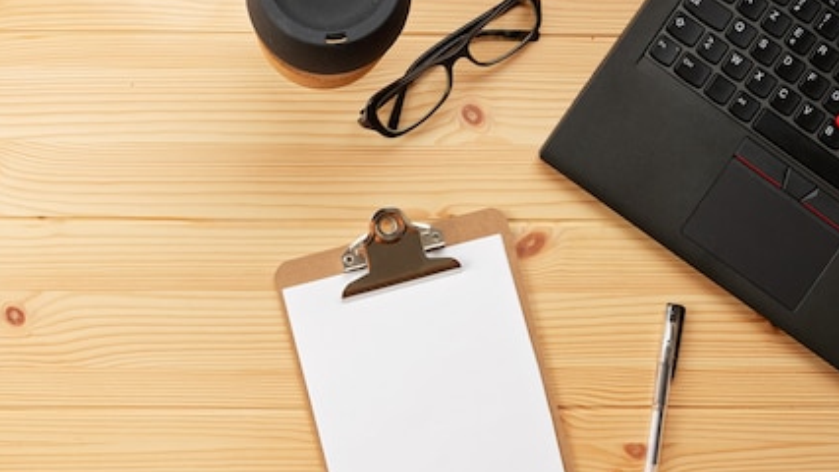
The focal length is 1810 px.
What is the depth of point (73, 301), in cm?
113.0
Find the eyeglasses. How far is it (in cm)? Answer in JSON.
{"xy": [443, 58], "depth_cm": 113.1}
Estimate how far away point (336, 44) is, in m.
1.043
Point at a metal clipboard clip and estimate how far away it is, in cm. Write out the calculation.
Position in the image: (393, 252)
Endpoints: (344, 266), (445, 240)
Size in the image = sqrt((445 - 344)^2 + (266 - 240)^2) = 104 px
True size: about 6.4 cm
Distance from the camera = focal length * true size / size in the image = 1810 * 6.4 / 104 = 111.4 cm
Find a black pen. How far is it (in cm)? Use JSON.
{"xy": [659, 412], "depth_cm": 112.7}
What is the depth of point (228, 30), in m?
1.155
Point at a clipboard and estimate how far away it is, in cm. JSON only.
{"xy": [433, 413], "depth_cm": 111.7}
